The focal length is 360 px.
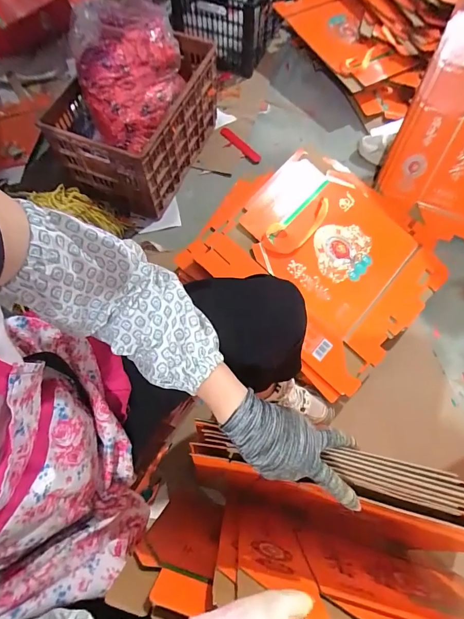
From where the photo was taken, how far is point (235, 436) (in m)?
0.377

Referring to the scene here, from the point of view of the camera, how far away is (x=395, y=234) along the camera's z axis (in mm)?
946

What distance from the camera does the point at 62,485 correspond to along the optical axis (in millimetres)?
404

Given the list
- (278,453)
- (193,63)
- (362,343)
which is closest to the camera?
(278,453)

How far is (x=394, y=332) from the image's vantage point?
0.860 m

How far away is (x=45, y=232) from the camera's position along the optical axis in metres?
0.295

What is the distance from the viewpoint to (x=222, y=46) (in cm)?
134.9

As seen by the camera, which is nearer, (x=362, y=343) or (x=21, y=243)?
(x=21, y=243)

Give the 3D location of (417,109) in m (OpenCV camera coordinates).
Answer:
(0.486, -0.526, 0.932)

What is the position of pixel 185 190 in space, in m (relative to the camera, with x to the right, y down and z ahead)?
(-0.149, -0.375, 1.118)

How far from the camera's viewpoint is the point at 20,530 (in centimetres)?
38.3

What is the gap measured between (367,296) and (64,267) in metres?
0.737

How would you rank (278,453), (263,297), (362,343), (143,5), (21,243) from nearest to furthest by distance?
(21,243)
(278,453)
(263,297)
(362,343)
(143,5)

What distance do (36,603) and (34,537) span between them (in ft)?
0.201

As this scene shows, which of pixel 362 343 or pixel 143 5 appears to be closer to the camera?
pixel 362 343

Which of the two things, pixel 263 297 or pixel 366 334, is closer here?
pixel 263 297

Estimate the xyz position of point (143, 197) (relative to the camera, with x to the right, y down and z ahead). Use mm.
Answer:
(-256, -325, 1022)

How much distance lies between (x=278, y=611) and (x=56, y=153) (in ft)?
3.634

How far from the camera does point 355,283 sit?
34.76 inches

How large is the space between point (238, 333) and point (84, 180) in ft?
2.766

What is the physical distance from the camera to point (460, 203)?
99.1 centimetres

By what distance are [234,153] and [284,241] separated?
1.724 feet

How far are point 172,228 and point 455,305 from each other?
2.711 ft
